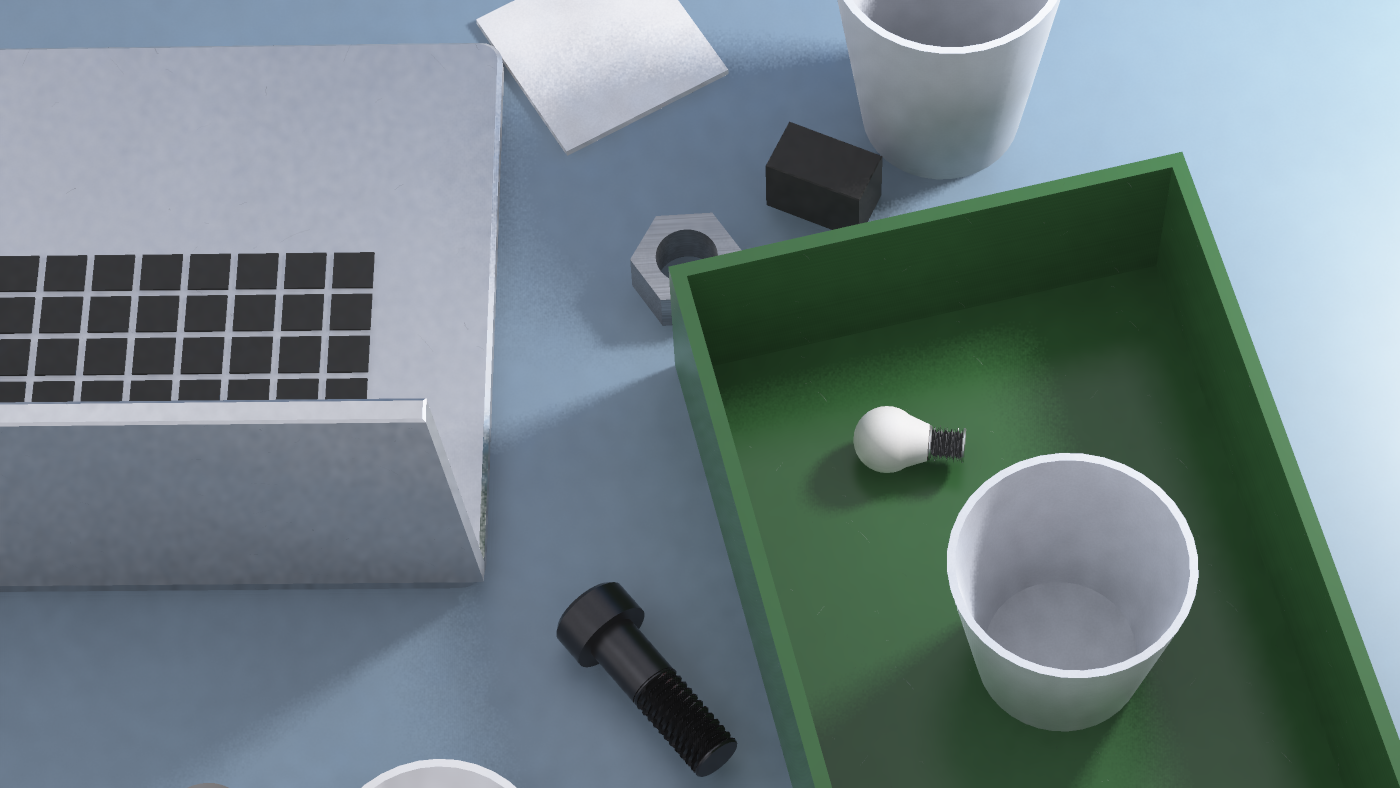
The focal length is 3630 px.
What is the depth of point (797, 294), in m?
1.39
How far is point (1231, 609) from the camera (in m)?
1.36
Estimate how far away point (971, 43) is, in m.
1.48
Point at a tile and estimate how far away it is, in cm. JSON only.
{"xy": [600, 61], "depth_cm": 148.7}
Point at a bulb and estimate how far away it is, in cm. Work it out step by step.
Pixel: (902, 440)
Edge pixels: (854, 439), (965, 439)
Span in pixels = 965 - 854 = 111 px
Physical span ≈ 4.2 cm
Depth = focal length · physical span / span in pixels = 3630 · 4.2 / 111 = 137.4 cm
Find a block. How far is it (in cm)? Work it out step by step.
Pixel: (823, 178)
Edge pixels: (769, 160), (877, 200)
Span in pixels = √((877 - 769)² + (200 - 160)²) = 115 px
Physical span ≈ 4.6 cm
Depth = focal length · physical span / span in pixels = 3630 · 4.6 / 115 = 145.2 cm
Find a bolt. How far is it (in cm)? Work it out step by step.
Pixel: (643, 674)
Edge pixels: (577, 598), (722, 764)
Span in pixels = √((722 - 577)² + (764 - 598)²) = 220 px
Physical span ≈ 8.2 cm
Depth = focal length · physical span / span in pixels = 3630 · 8.2 / 220 = 135.3 cm
